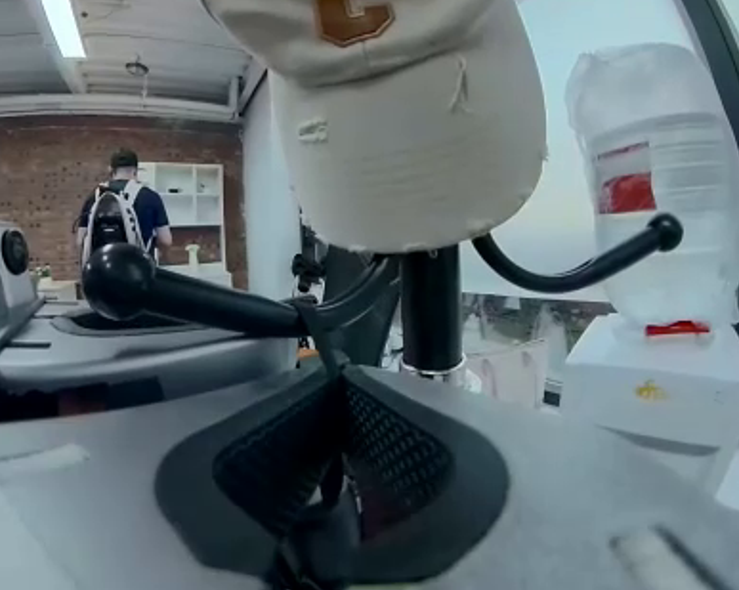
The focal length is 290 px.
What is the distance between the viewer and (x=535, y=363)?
0.954 meters

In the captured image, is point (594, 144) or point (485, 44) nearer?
point (485, 44)

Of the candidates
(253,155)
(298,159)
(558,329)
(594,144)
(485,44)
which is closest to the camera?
(485,44)

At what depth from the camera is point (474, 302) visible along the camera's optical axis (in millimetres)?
1400

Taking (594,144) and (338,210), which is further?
(594,144)

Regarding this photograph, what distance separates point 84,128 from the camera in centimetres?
180.8

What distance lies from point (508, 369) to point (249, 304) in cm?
101.4

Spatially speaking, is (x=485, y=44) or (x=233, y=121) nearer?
(x=485, y=44)

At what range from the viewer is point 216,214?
265.1 cm

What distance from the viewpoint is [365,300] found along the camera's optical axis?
12.7cm

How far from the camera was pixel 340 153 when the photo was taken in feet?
0.357

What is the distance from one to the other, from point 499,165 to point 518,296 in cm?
125.7

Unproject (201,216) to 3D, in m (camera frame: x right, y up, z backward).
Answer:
(-1.717, 0.740, -2.571)

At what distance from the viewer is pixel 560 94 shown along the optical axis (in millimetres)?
763

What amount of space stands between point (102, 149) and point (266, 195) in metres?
1.923

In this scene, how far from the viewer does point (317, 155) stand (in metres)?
0.116

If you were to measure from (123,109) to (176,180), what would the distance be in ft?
3.198

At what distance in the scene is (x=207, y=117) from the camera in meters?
2.445

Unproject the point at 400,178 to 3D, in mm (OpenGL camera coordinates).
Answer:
(12, 44, -104)

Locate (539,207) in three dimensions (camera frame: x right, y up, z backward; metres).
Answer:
(0.636, 0.298, -0.956)

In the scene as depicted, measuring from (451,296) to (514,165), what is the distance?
66 millimetres

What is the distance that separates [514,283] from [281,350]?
0.114 metres

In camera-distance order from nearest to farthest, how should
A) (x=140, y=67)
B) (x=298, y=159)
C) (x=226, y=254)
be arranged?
(x=298, y=159)
(x=140, y=67)
(x=226, y=254)
